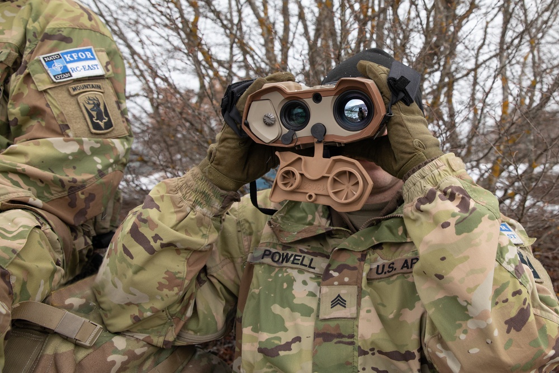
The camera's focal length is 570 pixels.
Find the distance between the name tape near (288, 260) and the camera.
0.885 m
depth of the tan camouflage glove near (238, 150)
0.879 m
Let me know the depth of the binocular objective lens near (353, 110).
0.793 m
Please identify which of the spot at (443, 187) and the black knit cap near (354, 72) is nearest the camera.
the spot at (443, 187)
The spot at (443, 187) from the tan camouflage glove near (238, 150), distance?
0.310 m
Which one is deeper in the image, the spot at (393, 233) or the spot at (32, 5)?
the spot at (32, 5)
